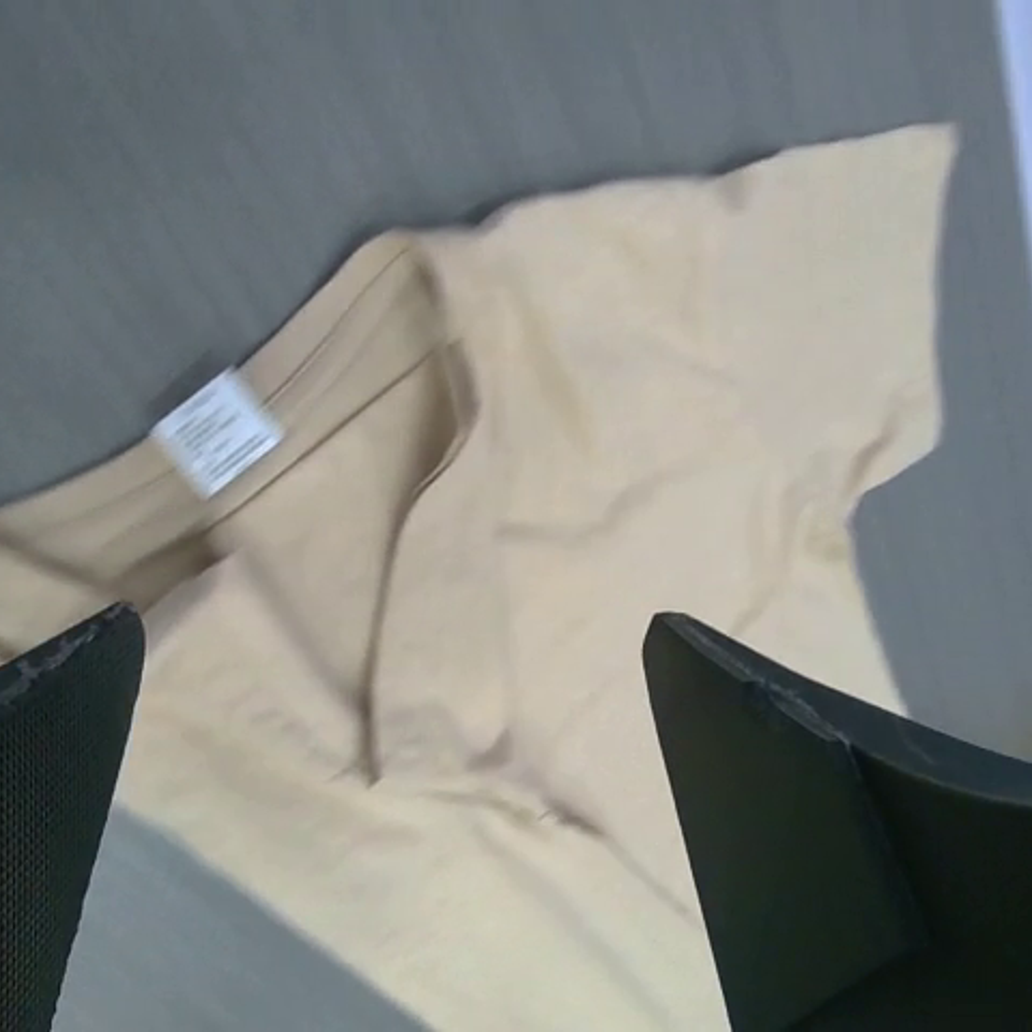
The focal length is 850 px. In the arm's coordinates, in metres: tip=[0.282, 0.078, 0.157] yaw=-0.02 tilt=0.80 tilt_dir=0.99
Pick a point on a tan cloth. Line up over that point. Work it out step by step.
Tan cloth: pixel (585, 413)
Spot straight below the gripper: (185, 489)
Error right in the picture ≈ 0.165 m
Error up in the picture ≈ 0.017 m
Picture right, in the arm's axes = (cos(yaw), sin(yaw)) = (cos(-0.02), sin(-0.02)) = (1.000, -0.020)
Picture up, in the arm's axes = (-sin(yaw), cos(yaw)) = (0.020, 1.000)
Move = error right × picture right + error up × picture up = 0.165 × (1.000, -0.020) + 0.017 × (0.020, 1.000) = (0.165, 0.014) m
Goal = tip + move = (0.282, 0.078) + (0.165, 0.014) = (0.447, 0.092) m
Length of the move = √(0.165² + 0.014²) = 0.166 m
Lined up before the move (within 0.02 m)? 0.166 ≥ 0.02, so no
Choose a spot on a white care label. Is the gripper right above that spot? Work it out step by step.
White care label: pixel (218, 431)
Spot straight below the gripper: (185, 489)
Error right in the picture ≈ 0.012 m
Error up in the picture ≈ 0.018 m
Picture right, in the arm's axes = (cos(yaw), sin(yaw)) = (cos(-0.02), sin(-0.02)) = (1.000, -0.020)
Picture up, in the arm's axes = (-sin(yaw), cos(yaw)) = (0.020, 1.000)
Move = error right × picture right + error up × picture up = 0.012 × (1.000, -0.020) + 0.018 × (0.020, 1.000) = (0.012, 0.018) m
Goal = tip + move = (0.282, 0.078) + (0.012, 0.018) = (0.294, 0.096) m
Length of the move = √(0.012² + 0.018²) = 0.022 m
Lined up (within 0.02 m)? 0.022 ≥ 0.02, so no
